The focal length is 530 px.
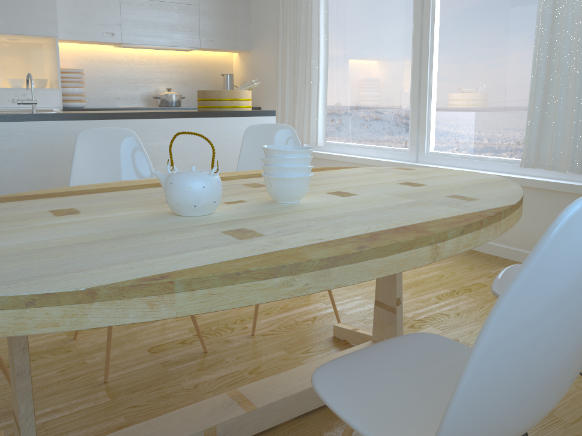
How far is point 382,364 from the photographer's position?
3.78 ft

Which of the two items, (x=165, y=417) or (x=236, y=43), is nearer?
(x=165, y=417)

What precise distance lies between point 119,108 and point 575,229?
15.2 feet

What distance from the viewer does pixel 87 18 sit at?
4637 mm

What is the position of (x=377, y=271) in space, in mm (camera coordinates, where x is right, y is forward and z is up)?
(174, 1081, -107)

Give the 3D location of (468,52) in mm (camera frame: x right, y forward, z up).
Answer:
(1223, 3593, 1139)

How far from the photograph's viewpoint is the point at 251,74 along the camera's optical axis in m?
5.70

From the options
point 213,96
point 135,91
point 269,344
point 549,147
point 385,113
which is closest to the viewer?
point 269,344

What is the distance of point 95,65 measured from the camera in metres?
5.12

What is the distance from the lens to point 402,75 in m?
4.10

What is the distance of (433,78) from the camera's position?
3855mm

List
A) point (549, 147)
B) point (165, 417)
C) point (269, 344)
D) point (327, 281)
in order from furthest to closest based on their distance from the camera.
1. point (549, 147)
2. point (269, 344)
3. point (165, 417)
4. point (327, 281)

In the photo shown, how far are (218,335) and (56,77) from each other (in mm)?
3224

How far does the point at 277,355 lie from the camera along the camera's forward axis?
2.18 m

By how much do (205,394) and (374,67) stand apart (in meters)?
3.22

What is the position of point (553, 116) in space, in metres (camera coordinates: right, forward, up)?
(1.49, 2.99, 0.58)

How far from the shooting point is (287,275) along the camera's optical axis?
97 cm

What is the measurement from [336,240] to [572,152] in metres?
2.32

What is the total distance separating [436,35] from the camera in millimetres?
3785

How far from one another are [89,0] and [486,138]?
3.58 m

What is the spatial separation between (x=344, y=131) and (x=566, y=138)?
2.11 metres

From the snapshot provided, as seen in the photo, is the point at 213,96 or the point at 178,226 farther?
the point at 213,96

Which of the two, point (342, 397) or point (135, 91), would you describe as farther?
point (135, 91)
